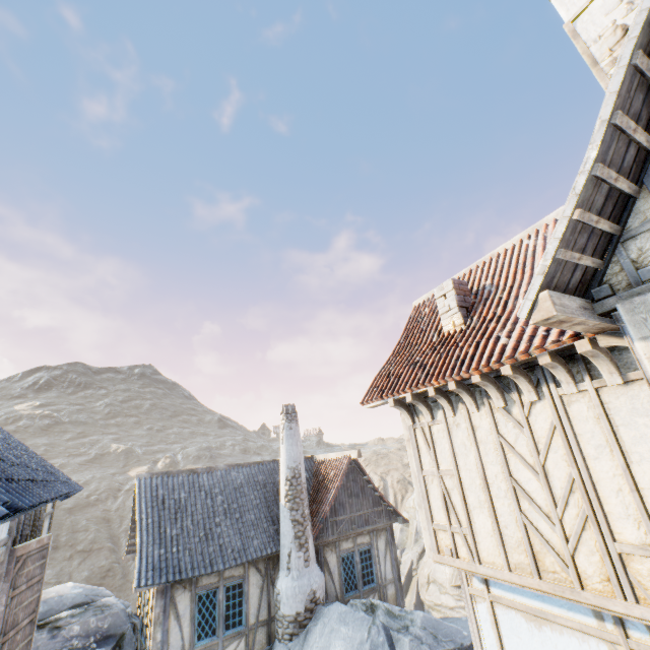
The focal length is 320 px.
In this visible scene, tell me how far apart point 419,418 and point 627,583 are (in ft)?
11.4

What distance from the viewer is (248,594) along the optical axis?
10.9 meters

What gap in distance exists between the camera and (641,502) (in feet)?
11.8

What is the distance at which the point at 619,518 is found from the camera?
3.77 metres

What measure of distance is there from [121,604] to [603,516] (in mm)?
14242

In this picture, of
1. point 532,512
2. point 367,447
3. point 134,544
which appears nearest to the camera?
point 532,512

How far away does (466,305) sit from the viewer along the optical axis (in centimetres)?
695

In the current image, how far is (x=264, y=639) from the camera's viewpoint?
1076 centimetres

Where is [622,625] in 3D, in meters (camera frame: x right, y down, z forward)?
(3.73, 3.77, 4.08)

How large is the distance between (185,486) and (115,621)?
161 inches

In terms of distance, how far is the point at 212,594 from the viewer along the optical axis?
10.5 meters

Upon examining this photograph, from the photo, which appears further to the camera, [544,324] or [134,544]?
[134,544]

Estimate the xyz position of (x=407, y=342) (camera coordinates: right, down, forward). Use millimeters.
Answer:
(2087, 448, 8195)

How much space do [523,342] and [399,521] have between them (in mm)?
12729

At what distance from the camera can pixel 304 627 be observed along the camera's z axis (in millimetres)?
10180

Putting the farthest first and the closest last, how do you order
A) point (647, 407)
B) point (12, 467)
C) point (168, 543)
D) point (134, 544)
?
point (134, 544), point (168, 543), point (647, 407), point (12, 467)

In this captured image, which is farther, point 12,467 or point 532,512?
point 532,512

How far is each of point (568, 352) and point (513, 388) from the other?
3.08 feet

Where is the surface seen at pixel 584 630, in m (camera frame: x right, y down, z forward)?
(3.52, 4.14, 4.41)

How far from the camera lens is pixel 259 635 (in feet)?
35.2

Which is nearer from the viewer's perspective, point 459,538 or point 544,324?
point 544,324

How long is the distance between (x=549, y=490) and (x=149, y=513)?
12131mm

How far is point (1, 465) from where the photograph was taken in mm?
2346
